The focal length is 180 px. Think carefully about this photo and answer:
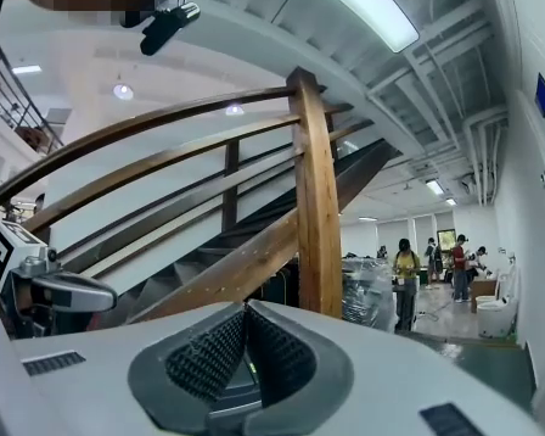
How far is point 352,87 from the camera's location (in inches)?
47.30

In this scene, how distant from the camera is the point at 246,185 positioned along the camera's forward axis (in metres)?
2.239

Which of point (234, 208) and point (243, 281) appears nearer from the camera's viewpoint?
point (243, 281)

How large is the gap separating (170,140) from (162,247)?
3.933ft

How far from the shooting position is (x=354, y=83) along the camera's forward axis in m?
1.243

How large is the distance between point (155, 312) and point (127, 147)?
1795 mm

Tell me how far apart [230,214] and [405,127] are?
214.7cm

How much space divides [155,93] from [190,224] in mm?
1469

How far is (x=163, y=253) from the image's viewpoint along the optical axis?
5.606ft

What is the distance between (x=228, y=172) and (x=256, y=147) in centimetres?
55.8

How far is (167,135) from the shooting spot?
173.4 centimetres

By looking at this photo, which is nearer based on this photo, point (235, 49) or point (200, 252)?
point (235, 49)

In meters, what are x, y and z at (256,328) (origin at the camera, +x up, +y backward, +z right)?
(-0.061, -0.094, -0.008)

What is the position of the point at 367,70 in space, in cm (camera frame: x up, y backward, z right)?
(121.4, -123.4, 84.9)

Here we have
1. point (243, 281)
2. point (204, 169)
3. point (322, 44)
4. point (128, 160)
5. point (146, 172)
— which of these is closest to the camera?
point (146, 172)

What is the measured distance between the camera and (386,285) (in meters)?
1.306

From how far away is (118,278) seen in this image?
56.18 inches

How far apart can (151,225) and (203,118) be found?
76.62 inches

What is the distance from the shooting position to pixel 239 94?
0.795 meters

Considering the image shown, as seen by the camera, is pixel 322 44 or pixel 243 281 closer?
pixel 243 281

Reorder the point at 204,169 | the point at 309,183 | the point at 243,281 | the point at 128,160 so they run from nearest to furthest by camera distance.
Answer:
1. the point at 243,281
2. the point at 309,183
3. the point at 128,160
4. the point at 204,169

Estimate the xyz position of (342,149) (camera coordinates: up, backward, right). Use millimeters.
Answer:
(1246, -3234, 1313)

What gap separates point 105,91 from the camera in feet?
3.834
